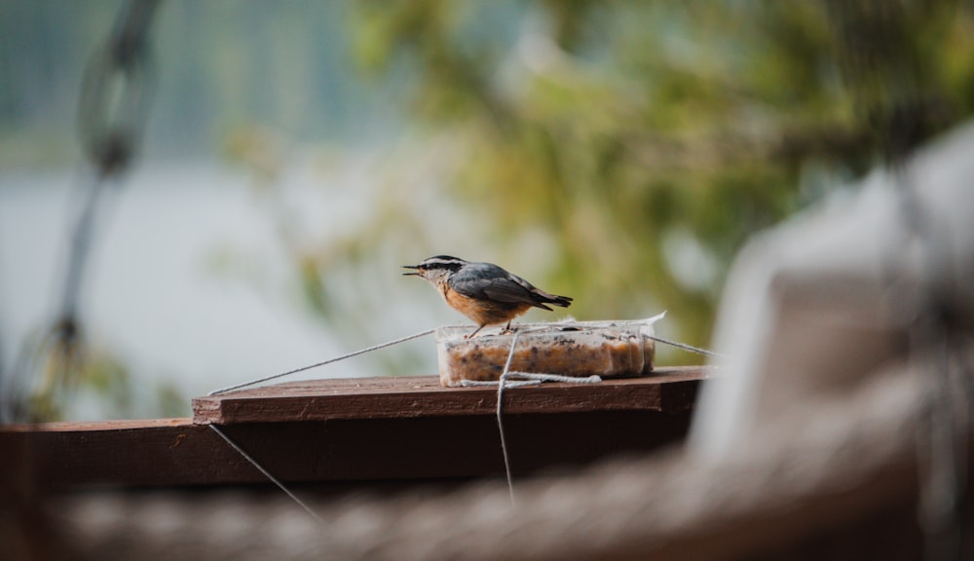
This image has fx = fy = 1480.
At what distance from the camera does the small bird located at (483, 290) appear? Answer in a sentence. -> Its depth is about 103.2 centimetres.
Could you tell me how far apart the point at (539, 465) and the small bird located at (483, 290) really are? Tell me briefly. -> About 14.6 centimetres apart.
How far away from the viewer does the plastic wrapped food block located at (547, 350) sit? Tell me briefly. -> About 93.1 centimetres.
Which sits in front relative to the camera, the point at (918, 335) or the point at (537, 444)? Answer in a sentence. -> The point at (918, 335) is the nearer one.
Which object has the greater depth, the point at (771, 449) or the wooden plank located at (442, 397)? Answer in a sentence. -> The wooden plank located at (442, 397) is the more distant one.
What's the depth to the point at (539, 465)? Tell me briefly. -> 94.3 centimetres or so.
